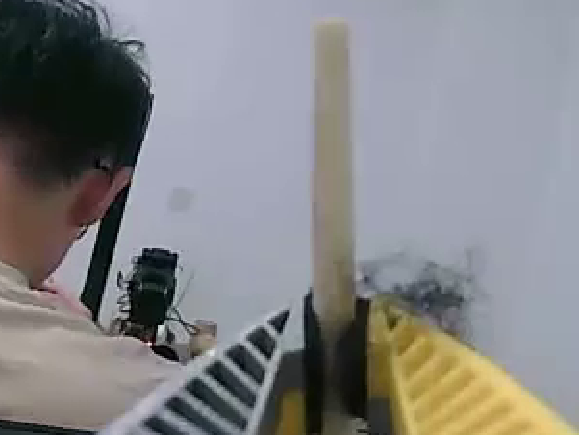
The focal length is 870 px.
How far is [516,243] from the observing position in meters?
1.913

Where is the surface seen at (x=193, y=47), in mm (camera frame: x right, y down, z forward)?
(-241, -428, 2208)

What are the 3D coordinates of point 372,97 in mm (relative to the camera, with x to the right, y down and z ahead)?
(209, -306, 2200)

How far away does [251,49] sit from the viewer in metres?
2.211

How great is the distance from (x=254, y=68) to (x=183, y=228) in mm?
437

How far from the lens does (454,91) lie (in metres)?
1.988

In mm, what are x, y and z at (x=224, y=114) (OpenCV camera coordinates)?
(-164, -259, 2204)

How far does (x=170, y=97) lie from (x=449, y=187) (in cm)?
73.9

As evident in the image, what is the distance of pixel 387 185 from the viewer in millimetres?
2175

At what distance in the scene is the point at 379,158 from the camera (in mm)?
2184

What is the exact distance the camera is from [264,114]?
7.242ft

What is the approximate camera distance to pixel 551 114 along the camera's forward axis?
1.923m

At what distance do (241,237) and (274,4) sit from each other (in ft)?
1.961

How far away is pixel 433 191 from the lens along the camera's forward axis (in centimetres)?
197.8

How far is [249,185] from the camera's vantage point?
7.217 ft
